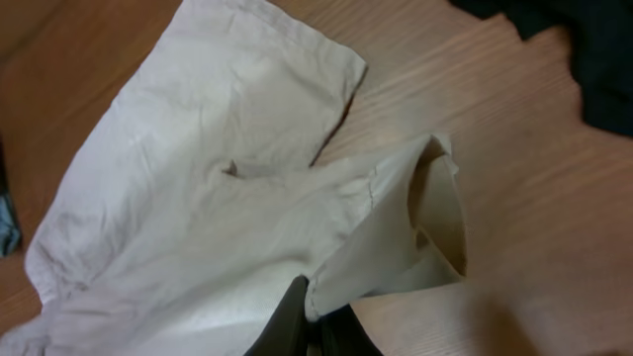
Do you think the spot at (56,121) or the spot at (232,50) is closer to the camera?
spot at (232,50)
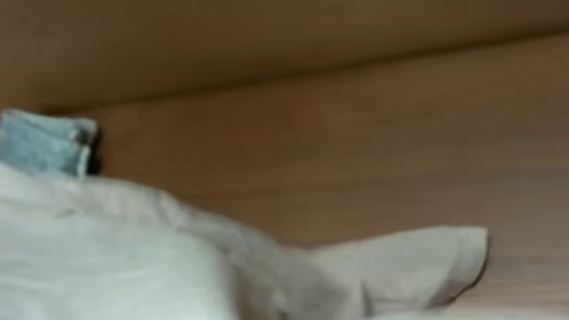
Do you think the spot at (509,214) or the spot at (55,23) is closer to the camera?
spot at (509,214)
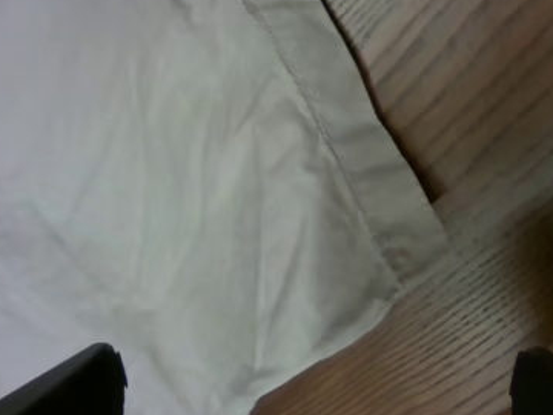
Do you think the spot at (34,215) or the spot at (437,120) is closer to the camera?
spot at (437,120)
